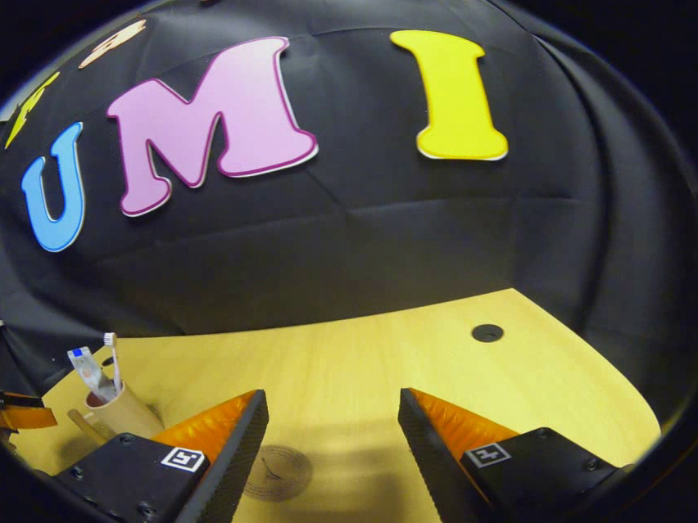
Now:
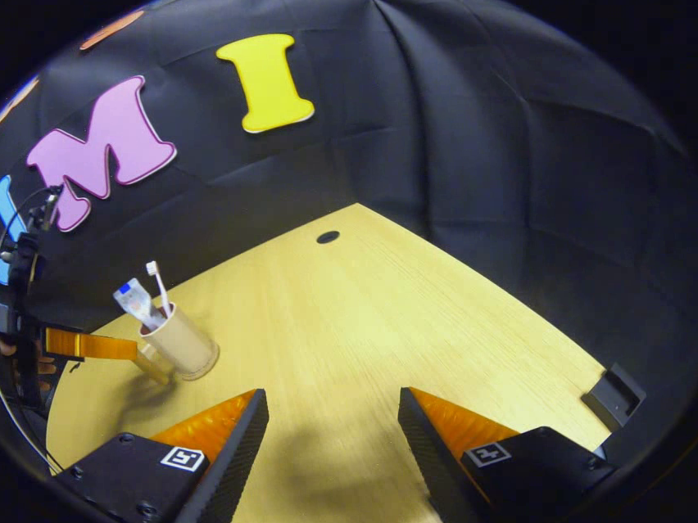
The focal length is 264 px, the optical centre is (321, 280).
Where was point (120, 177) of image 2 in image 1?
[224, 163]
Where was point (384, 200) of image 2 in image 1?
[546, 290]
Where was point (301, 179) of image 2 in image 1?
[472, 239]
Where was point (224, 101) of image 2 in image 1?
[396, 101]
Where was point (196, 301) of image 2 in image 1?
[283, 376]
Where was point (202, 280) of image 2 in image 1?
[298, 334]
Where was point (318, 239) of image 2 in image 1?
[474, 331]
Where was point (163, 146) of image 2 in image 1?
[300, 136]
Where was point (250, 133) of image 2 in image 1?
[424, 155]
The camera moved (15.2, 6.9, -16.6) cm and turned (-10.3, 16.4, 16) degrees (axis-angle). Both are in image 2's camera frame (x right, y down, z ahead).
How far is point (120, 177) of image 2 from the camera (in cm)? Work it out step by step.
Match in image 1: (224, 163)
Lens distortion: too large to triangulate
Estimated depth: about 42.1 cm
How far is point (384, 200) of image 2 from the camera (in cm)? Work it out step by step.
Match in image 1: (546, 290)
Lens distortion: too large to triangulate
Estimated depth: about 68.0 cm
